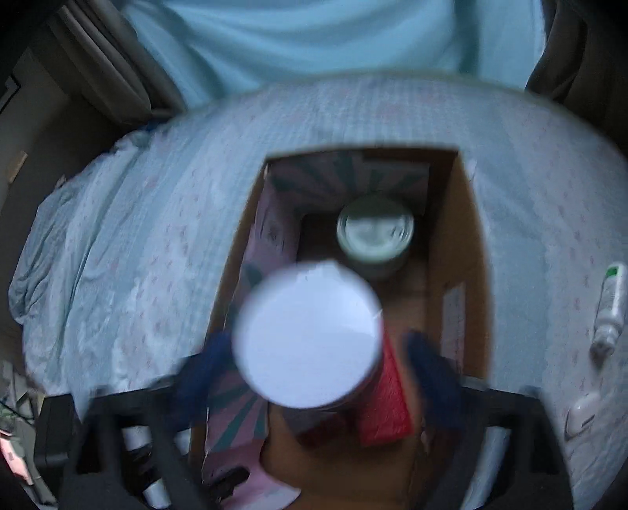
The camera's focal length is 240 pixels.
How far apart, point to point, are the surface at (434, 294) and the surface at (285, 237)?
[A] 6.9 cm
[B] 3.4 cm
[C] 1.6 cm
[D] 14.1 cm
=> [D]
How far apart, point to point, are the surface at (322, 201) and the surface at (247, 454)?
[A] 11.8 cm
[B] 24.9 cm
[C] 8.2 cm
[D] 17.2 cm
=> [B]
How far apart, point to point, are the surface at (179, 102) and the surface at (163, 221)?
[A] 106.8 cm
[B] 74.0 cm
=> [B]
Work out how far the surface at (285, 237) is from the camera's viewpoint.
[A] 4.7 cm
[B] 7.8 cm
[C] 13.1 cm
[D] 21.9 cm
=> [D]
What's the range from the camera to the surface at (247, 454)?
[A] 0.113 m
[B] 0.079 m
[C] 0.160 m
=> [C]
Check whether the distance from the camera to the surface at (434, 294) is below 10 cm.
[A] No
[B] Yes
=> [A]
